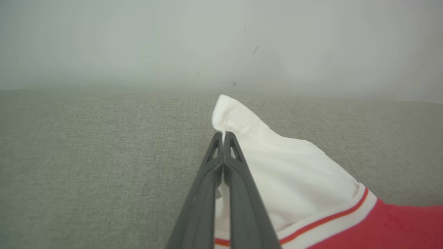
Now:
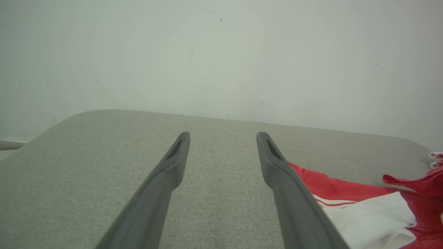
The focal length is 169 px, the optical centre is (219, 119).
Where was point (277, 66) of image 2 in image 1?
out of view
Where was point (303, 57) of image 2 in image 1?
out of view
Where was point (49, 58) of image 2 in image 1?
out of view
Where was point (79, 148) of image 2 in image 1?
out of view
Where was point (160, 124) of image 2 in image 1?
[49, 150]
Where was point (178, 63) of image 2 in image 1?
out of view
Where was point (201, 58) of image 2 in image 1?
out of view
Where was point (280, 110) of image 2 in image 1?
[298, 66]
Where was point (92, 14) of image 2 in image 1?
out of view
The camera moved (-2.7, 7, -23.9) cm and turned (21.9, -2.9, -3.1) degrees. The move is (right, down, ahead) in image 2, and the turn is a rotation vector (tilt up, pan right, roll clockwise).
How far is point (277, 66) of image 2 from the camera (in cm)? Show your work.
Same point in image 1: out of view, so can't triangulate
Depth ≈ 55.4 cm
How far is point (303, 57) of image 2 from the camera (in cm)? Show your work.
Same point in image 1: out of view, so can't triangulate
Depth ≈ 54.4 cm
